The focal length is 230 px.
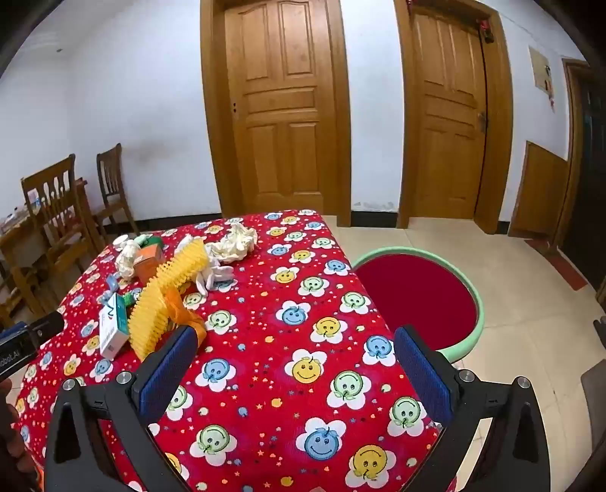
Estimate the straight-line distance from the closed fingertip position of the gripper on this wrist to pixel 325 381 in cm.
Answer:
9.4

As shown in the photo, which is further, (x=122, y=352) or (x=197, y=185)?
(x=197, y=185)

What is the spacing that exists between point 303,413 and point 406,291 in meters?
0.35

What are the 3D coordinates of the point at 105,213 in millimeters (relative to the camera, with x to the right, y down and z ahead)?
(-1611, -381, 1438)

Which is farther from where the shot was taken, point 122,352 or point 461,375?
point 122,352

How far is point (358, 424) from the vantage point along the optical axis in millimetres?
147

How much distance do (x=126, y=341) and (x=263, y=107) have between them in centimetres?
173.0

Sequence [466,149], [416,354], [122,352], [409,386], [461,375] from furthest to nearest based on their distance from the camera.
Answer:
[466,149], [122,352], [409,386], [416,354], [461,375]

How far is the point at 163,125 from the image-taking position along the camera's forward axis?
1.36 metres

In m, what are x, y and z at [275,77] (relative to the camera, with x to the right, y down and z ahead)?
(-0.161, -1.308, 1.306)

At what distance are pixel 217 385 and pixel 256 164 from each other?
1.77 metres

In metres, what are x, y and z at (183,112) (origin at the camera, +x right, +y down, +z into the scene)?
(-0.828, -1.065, 1.308)

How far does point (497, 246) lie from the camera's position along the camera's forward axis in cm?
134.2

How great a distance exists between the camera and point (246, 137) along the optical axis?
159.3cm

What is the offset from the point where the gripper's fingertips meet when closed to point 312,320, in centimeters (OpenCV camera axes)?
(1.5, 3.1, 12.2)

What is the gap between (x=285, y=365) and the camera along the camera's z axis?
20.4 centimetres

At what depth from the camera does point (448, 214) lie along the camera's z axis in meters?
1.72

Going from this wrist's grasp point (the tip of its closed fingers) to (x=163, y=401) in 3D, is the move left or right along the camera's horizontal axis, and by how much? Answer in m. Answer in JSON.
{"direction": "left", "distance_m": 0.050}

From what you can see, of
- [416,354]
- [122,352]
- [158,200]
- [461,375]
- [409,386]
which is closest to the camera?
[461,375]

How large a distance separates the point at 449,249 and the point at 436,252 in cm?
12.8

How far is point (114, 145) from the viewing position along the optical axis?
1448mm

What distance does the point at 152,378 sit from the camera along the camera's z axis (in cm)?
6.1

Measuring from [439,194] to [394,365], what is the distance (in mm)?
1923

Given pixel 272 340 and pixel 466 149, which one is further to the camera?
pixel 466 149

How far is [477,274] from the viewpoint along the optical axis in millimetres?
1106

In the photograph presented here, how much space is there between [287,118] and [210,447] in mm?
1788

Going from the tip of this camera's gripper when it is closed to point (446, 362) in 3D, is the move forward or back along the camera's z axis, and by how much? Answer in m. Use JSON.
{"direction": "back", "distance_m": 0.059}
